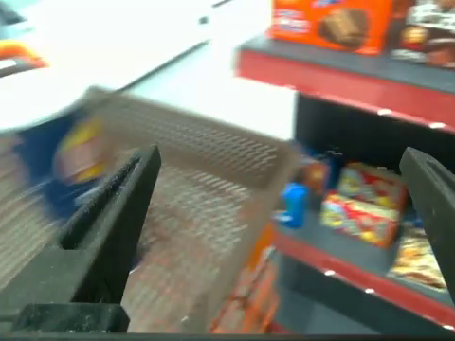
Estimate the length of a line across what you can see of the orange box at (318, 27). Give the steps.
Physical span ≈ 15.7 cm
Edge pixels: (271, 27), (386, 27)
Span in pixels = 386 - 271 = 115 px
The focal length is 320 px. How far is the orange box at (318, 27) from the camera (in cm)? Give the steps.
Depth = focal length · physical span / span in pixels = 320 · 15.7 / 115 = 43.7 cm
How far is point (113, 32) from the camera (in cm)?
149.9
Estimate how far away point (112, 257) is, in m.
0.09
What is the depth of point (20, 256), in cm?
36.1
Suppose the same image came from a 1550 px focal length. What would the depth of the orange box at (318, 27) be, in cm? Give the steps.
Depth = focal length · physical span / span in pixels = 1550 · 15.7 / 115 = 211.6 cm
